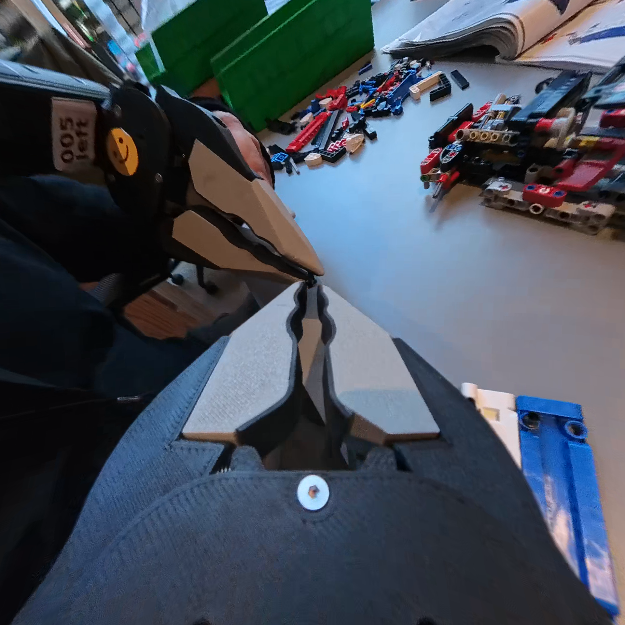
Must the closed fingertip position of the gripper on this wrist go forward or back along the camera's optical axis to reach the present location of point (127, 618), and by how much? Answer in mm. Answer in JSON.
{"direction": "back", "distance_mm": 116}

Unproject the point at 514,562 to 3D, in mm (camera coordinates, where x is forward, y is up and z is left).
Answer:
(42, -40, -32)

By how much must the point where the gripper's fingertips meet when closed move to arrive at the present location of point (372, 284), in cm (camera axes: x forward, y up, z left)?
(6.1, 0.9, -4.9)

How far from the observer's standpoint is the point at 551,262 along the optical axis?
0.164 meters

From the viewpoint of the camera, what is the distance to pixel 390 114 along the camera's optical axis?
0.338m

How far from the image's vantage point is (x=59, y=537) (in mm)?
171

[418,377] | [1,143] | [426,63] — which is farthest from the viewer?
[426,63]

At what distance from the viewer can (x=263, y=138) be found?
1.588ft

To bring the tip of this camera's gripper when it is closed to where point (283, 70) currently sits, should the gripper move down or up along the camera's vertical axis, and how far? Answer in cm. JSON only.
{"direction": "up", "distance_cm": 40.8}

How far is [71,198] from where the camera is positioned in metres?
0.286

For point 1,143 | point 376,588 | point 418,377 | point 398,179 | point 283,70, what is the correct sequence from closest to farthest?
point 376,588 < point 418,377 < point 1,143 < point 398,179 < point 283,70

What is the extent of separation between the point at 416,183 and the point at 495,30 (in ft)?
0.669

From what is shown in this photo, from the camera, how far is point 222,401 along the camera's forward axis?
0.236 feet

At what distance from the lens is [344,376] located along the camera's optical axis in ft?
0.262

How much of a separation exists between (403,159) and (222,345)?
0.288 metres

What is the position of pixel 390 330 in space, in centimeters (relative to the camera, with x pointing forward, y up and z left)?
(18.6, -1.3, -5.5)

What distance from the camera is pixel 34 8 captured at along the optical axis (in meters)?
2.914

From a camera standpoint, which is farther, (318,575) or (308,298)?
(308,298)

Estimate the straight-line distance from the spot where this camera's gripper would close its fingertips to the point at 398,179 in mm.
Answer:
188

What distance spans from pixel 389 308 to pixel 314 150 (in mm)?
280

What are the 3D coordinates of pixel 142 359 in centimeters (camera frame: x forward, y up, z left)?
(27.7, -5.0, 18.0)

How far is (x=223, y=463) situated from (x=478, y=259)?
20.0 cm

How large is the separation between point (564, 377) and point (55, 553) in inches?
12.52

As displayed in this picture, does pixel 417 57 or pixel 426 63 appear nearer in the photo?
pixel 426 63

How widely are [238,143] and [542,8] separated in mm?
344

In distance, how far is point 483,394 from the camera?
137 millimetres

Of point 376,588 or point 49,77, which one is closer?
point 376,588
